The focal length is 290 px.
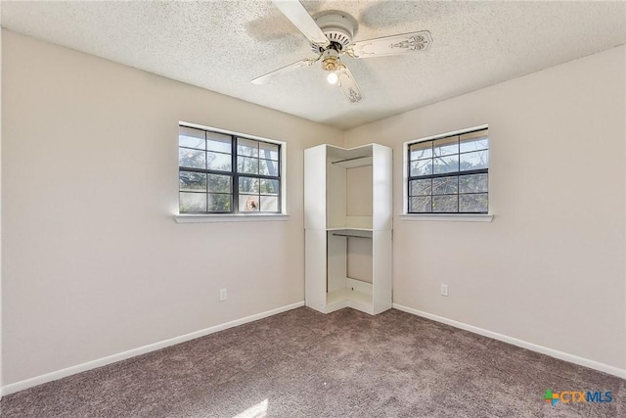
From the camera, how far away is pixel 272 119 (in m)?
3.64

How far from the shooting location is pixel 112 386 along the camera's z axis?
2.16 meters

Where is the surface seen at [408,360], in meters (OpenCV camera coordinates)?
(0.81, 1.30, 2.50)

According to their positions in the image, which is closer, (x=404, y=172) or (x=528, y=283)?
(x=528, y=283)

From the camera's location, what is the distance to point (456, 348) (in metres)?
2.71

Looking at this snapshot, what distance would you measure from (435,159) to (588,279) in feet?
5.97

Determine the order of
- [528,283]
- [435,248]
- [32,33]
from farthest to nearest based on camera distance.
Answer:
[435,248] > [528,283] > [32,33]

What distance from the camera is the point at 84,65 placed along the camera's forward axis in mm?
2371

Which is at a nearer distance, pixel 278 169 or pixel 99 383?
pixel 99 383

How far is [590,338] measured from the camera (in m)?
2.38

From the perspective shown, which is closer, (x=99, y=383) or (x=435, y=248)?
(x=99, y=383)

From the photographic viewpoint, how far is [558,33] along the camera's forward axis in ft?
6.88

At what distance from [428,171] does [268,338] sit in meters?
2.65

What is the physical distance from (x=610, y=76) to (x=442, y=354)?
103 inches

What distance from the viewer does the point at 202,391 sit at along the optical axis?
2.10 metres

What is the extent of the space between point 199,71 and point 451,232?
3.06m

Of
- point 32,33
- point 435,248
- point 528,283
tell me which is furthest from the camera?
point 435,248

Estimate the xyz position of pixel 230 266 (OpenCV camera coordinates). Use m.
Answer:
(-0.92, 0.64, 3.25)

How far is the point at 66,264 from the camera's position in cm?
229

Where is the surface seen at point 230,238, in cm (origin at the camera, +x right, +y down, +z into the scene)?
(-91, 32, 324)

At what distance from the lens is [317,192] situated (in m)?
3.73

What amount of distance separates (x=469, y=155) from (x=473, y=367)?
212 cm

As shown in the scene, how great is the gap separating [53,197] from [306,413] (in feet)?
7.93
